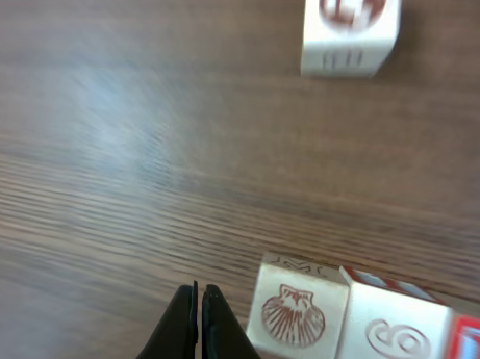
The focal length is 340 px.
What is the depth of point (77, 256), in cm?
17.3
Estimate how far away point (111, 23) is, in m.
0.18
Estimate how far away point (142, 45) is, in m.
0.17
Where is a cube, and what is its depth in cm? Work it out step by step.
Position in the image: (351, 17)
Edges: (304, 33), (398, 33)
Apparent size = 398 - 304 = 94 px
Real size: about 3.0 cm
Depth = focal length * real size / apparent size = 340 * 3.0 / 94 = 10.9 cm
